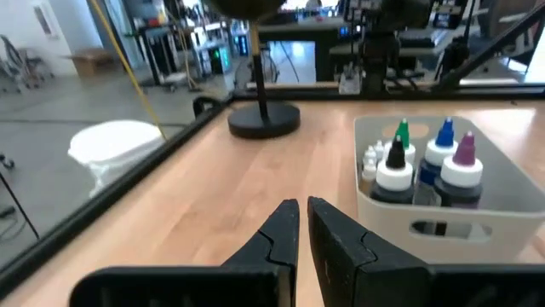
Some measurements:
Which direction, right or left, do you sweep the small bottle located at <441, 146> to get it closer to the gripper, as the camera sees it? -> left
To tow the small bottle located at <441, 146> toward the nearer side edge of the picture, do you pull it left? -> no
